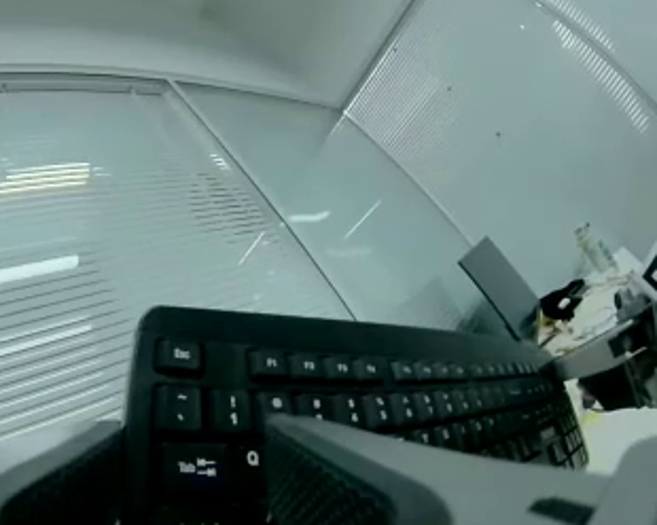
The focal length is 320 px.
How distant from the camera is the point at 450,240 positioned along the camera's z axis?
5.564ft

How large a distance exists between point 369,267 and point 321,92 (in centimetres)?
152.6

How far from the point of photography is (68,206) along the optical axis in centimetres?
49.3

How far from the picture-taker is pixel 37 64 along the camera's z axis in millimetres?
620

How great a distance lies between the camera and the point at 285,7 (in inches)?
78.70

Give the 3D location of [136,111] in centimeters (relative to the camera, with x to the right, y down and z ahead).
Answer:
(-58.8, -52.0, 85.9)

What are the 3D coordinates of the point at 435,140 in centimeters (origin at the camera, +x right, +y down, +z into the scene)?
(62.3, -66.2, 184.5)

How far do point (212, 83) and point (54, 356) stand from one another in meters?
1.28

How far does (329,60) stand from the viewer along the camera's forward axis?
1955 mm

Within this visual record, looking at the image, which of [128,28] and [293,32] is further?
[293,32]

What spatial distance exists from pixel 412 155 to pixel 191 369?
6.598 ft

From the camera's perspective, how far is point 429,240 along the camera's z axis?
1510mm

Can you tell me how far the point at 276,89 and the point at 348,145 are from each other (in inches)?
18.52

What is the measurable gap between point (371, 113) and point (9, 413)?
7.172 ft

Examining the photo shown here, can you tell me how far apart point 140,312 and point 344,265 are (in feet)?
1.96

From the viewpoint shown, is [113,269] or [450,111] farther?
[450,111]

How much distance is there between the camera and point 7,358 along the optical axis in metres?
0.28

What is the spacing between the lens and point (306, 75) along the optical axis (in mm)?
2068

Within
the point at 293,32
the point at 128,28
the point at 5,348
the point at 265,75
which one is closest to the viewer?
the point at 5,348

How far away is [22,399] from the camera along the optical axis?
26.9 cm

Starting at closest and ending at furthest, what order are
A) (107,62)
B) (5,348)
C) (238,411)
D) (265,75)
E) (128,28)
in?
(238,411), (5,348), (107,62), (128,28), (265,75)

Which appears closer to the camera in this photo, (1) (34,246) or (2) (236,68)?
(1) (34,246)

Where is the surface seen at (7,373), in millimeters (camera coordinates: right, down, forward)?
(-417, 162, 270)
